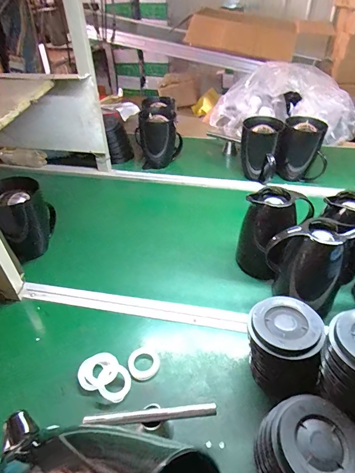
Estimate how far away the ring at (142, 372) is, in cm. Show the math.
Edge pixels: (142, 347), (142, 382)
Actual size: about 6.6 cm
Apparent size = 382 - 347 = 35 px
Focal length: about 320 px
Depth = focal length * actual size / apparent size = 320 * 6.6 / 35 = 60.3 cm
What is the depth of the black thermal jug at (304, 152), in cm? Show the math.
Edge pixels: (298, 116), (298, 181)
Actual size: about 21.5 cm
Apparent size = 181 - 116 = 65 px
Depth = focal length * actual size / apparent size = 320 * 21.5 / 65 = 105.8 cm
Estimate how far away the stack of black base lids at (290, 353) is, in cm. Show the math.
Edge pixels: (282, 296), (282, 399)
Actual size: about 18.3 cm
Apparent size = 399 - 296 = 103 px
Depth = focal length * actual size / apparent size = 320 * 18.3 / 103 = 56.9 cm
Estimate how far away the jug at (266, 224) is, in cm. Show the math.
Edge pixels: (298, 192), (245, 273)
Actual size: about 22.1 cm
Apparent size = sqrt((298 - 245)^2 + (273 - 192)^2) = 97 px
Depth = focal length * actual size / apparent size = 320 * 22.1 / 97 = 72.9 cm
